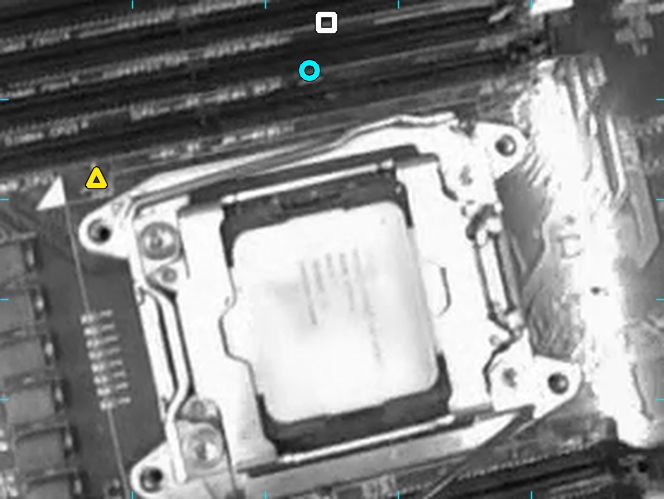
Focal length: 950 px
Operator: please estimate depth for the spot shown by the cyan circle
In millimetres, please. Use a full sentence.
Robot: In this image, the depth of the spot shown by the cyan circle is roughly 216 millimetres.
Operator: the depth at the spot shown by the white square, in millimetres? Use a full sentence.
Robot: The spot shown by the white square lies at roughly 217 millimetres from the camera.
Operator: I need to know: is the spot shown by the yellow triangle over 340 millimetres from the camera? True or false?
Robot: false
